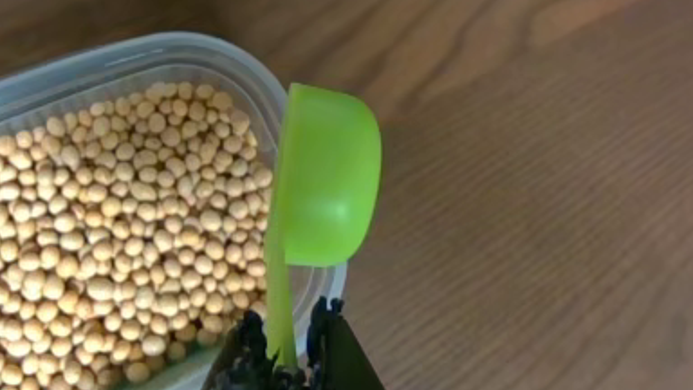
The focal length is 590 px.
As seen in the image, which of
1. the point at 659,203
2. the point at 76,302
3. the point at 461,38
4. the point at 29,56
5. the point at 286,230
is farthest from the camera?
the point at 659,203

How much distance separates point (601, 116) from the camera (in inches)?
12.78

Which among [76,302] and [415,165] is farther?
[415,165]

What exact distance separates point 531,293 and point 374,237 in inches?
3.42

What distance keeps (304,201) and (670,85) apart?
292 mm

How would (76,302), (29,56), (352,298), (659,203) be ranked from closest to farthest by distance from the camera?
(76,302)
(29,56)
(352,298)
(659,203)

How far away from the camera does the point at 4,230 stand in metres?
0.179

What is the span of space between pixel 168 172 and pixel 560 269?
20.7 cm

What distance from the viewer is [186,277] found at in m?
0.199

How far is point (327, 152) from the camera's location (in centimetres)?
12.3

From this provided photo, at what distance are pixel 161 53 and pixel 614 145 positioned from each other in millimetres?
246

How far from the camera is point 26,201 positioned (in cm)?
18.0

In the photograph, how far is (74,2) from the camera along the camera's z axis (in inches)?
9.36

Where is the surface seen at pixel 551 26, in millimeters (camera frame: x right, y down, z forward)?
(106, -89, 318)

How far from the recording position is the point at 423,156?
290 mm

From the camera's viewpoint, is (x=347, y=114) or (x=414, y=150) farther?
(x=414, y=150)

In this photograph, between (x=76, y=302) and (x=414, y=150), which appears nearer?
(x=76, y=302)

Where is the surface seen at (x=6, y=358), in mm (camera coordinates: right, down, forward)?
(-110, 53, 180)

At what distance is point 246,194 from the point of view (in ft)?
0.684

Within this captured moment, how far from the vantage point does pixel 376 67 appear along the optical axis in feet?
0.932

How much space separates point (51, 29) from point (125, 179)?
9.2cm

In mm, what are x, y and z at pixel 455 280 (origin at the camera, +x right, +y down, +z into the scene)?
(51, 41, 292)
